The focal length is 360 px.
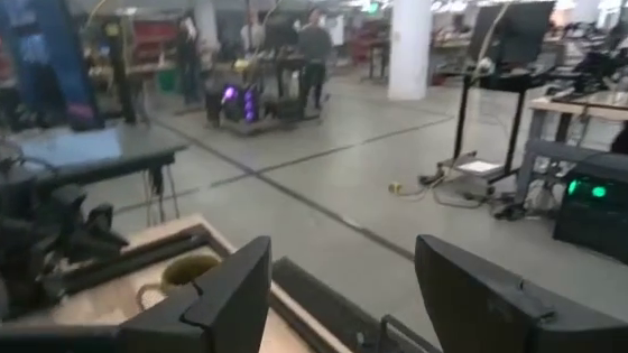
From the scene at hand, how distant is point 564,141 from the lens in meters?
2.413

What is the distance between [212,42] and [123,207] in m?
3.016

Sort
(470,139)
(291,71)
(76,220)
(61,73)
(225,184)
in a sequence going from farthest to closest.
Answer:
(291,71)
(470,139)
(225,184)
(61,73)
(76,220)

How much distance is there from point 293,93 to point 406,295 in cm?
330.3

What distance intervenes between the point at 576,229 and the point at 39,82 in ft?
8.955

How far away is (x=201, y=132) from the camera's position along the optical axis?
4458 mm

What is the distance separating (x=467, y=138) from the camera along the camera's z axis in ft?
12.224

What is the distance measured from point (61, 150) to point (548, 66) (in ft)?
9.413

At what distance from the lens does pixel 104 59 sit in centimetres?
131.5

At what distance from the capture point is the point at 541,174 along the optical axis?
2478 mm

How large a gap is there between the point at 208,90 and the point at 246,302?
485.0 cm

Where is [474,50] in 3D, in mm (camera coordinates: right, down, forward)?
(1207, -942, 2758)

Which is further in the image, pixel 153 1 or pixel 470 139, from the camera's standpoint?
pixel 153 1

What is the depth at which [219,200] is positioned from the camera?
280.4 centimetres

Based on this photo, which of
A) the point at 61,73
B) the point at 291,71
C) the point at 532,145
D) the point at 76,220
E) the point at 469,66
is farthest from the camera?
the point at 291,71

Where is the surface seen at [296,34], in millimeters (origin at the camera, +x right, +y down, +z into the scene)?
(-214, -1732, 4460)

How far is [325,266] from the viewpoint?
203.8 cm

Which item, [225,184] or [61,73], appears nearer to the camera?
[61,73]

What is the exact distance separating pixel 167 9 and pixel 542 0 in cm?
414.7

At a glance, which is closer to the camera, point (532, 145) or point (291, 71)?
point (532, 145)

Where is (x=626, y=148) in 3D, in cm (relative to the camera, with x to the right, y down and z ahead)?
(199.8, -17.9, 234.2)

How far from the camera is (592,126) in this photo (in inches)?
108.00

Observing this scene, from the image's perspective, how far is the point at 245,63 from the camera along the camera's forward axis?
4502mm
